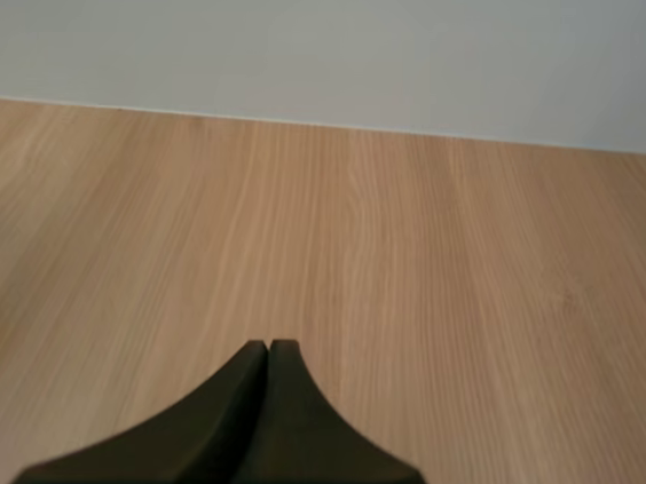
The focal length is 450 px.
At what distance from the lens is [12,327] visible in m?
0.243

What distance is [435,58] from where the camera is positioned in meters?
0.336

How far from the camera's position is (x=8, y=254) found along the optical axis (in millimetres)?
275

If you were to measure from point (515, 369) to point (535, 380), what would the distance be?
1.1cm

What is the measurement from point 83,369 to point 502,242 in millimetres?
271

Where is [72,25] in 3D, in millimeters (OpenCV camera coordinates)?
(-190, -165, 332)

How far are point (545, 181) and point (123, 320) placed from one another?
324 millimetres

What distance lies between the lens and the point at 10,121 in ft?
1.187

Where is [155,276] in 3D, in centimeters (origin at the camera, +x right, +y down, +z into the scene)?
(-10.3, 2.1, 27.2)

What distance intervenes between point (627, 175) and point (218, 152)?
0.338 metres

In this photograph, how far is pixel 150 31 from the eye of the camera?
0.332 m

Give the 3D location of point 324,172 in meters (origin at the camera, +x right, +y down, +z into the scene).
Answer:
(0.001, -0.054, 0.345)

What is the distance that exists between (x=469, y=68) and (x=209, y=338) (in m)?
0.274

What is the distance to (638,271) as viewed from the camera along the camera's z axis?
0.300 metres

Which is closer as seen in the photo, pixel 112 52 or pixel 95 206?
pixel 95 206

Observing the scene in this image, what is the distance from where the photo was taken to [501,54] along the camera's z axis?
1.082 ft

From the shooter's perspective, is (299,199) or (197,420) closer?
(197,420)

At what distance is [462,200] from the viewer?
33.4cm

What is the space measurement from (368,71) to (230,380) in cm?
30.8

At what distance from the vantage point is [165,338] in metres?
0.246

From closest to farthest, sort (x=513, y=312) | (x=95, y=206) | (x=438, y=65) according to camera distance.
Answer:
1. (x=513, y=312)
2. (x=95, y=206)
3. (x=438, y=65)

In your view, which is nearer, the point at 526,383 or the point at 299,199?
the point at 526,383

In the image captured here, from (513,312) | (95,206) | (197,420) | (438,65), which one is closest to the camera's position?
(197,420)
